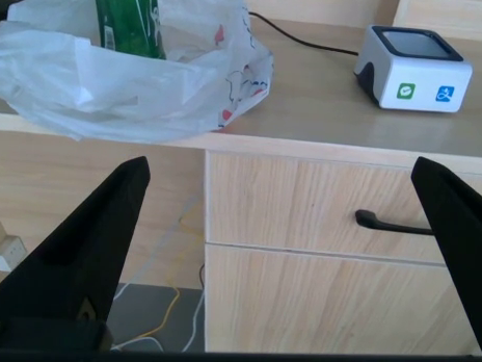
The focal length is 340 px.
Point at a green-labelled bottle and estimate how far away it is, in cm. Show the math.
Location: (128, 11)
Edge pixels: (100, 27), (159, 19)
Size in pixels = √((159 − 100)² + (27 − 19)²) = 60 px
Real size ≈ 6.1 cm
Distance = focal length × real size ÷ size in pixels = 340 × 6.1 ÷ 60 = 34.6 cm
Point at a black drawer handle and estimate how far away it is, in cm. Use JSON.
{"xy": [368, 221], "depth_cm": 36.3}
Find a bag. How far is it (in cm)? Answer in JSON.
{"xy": [94, 92], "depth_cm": 20.3}
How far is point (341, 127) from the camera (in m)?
0.34
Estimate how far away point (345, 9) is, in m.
0.69
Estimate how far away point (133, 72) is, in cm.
19.3
